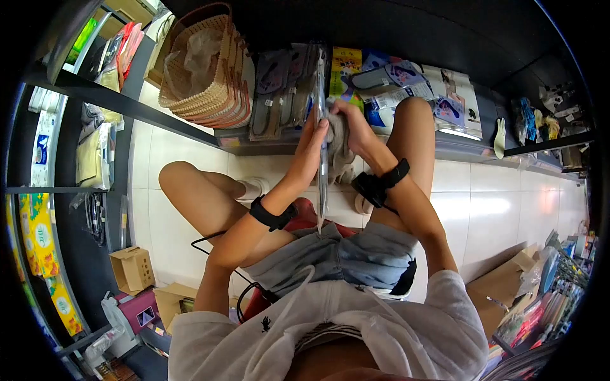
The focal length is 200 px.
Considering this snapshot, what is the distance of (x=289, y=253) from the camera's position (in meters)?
0.377

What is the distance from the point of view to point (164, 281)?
2.854ft

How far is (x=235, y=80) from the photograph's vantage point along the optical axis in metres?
0.394

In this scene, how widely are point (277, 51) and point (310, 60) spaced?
0.137 meters

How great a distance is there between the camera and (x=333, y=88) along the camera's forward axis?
0.505 metres

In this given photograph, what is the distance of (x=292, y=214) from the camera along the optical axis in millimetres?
360

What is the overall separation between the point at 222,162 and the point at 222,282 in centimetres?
72.0

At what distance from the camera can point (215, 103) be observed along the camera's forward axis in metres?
0.387

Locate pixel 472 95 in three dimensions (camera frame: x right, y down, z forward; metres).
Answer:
(0.649, -0.353, 0.474)

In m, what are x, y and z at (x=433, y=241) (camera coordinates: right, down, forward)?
(0.219, 0.092, 0.269)

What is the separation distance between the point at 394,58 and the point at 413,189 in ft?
1.635

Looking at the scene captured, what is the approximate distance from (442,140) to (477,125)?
178 millimetres

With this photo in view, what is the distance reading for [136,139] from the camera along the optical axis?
89.5cm

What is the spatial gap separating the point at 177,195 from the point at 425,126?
1.668ft

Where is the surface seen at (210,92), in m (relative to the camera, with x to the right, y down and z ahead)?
(-0.195, -0.197, 0.340)

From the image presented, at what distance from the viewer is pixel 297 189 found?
0.297 metres

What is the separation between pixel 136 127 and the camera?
2.937ft
